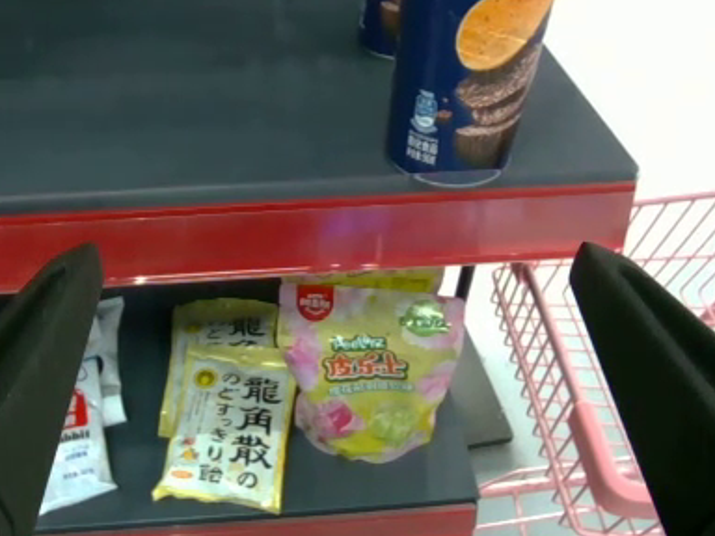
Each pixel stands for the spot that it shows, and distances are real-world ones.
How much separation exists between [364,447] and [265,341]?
0.173 metres

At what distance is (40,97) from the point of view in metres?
0.372

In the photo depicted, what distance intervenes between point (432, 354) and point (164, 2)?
0.380 m

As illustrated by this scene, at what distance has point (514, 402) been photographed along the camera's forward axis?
1.228 metres

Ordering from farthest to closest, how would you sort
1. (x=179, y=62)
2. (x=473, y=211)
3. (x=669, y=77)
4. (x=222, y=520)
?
(x=669, y=77) > (x=222, y=520) > (x=179, y=62) > (x=473, y=211)

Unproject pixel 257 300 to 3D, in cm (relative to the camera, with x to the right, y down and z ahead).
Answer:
(-12.7, 4.2, 77.1)

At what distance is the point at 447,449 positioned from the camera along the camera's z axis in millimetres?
674

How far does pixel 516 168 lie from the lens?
12.74 inches

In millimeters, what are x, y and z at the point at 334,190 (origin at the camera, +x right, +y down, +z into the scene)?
(-12, -38, 308)

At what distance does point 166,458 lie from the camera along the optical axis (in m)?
0.627

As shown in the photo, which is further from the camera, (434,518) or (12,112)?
(434,518)

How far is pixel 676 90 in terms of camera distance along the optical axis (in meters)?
2.101

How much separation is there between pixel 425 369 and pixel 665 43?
215.2cm

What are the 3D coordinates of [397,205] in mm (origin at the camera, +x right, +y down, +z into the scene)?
(19, -31, 314)

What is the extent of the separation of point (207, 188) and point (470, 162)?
0.423ft

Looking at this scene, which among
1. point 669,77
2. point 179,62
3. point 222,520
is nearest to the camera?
point 179,62

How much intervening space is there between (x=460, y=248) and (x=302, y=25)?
0.238 meters

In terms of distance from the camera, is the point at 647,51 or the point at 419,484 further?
the point at 647,51

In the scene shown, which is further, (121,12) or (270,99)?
(121,12)

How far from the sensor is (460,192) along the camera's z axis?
0.316m

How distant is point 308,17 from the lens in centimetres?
47.4

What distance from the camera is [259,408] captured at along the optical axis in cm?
66.6
